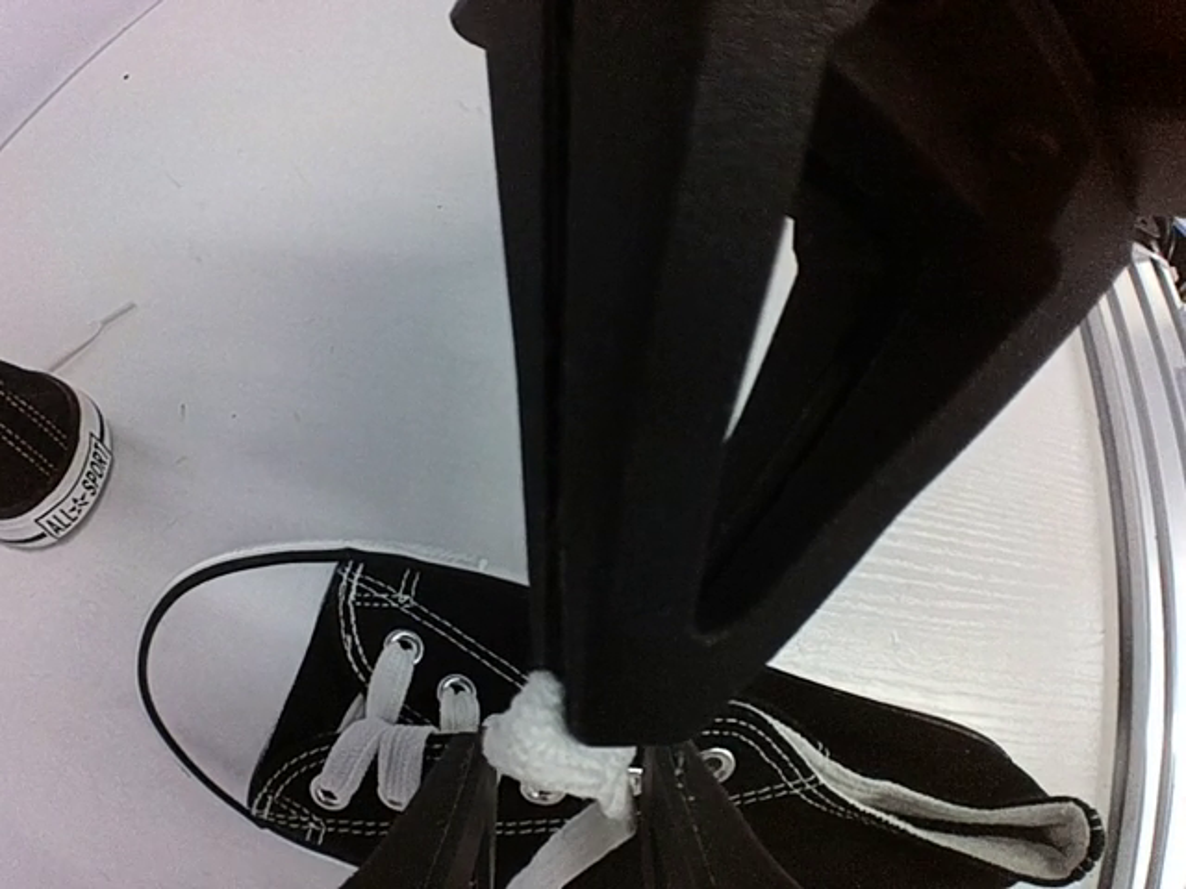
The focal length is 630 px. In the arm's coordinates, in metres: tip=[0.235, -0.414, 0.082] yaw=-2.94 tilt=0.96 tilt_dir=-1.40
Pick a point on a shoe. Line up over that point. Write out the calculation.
Shoe: at (56, 436)
Where the gripper would land: (579, 751)
Offset right in the image ~ -0.171 m
Offset up in the image ~ 0.076 m
Image right, in the arm's axes = (cos(yaw), sin(yaw)) = (cos(-2.94), sin(-2.94)) = (-0.980, -0.200)
Image up, in the arm's axes = (-sin(yaw), cos(yaw)) = (0.200, -0.980)
Move = offset right * image right + offset up * image up = -0.171 * (-0.980, -0.200) + 0.076 * (0.200, -0.980) = (0.183, -0.040) m
New position = tip + move = (0.235, -0.414) + (0.183, -0.040) = (0.418, -0.454) m
Distance to move = sqrt(0.183**2 + (-0.040)**2) = 0.187 m
Lined up to begin with (within 0.02 m)? 0.187 >= 0.02, so no
